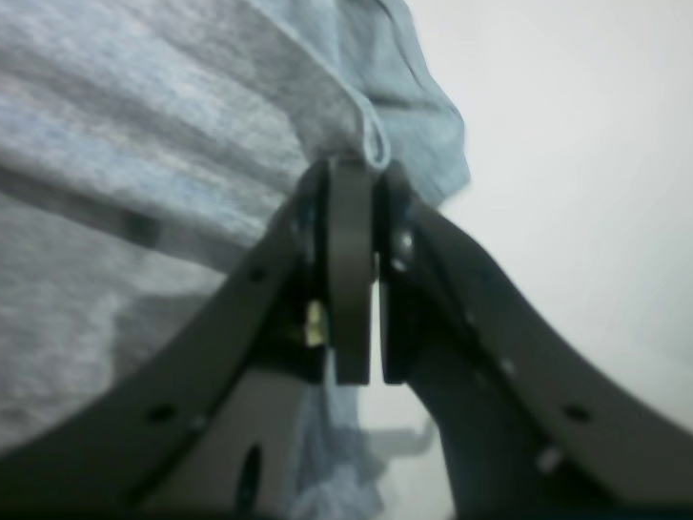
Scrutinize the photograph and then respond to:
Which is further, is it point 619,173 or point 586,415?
point 619,173

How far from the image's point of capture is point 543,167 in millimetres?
241

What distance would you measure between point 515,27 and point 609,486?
0.741 feet

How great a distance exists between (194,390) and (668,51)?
282mm

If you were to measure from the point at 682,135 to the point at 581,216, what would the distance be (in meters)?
0.072

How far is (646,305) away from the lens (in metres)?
0.268

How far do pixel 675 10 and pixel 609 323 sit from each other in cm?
16.3

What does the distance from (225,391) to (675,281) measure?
0.923 feet

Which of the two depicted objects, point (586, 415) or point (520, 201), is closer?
point (586, 415)

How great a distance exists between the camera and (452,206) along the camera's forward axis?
23.5cm

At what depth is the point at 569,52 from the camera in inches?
9.20

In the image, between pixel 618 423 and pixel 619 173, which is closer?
pixel 618 423

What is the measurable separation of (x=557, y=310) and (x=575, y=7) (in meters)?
0.147

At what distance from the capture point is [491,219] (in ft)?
0.790

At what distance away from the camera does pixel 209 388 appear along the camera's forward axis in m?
0.065

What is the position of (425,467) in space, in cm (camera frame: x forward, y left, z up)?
(25.5, -3.9, -9.9)

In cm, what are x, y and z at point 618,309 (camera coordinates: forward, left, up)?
(26.4, -14.3, -2.6)

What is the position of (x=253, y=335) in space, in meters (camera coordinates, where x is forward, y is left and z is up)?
(0.073, 0.012, -0.010)

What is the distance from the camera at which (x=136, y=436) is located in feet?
0.190

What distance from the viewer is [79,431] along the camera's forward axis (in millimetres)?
59

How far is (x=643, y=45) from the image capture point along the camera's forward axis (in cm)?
24.1
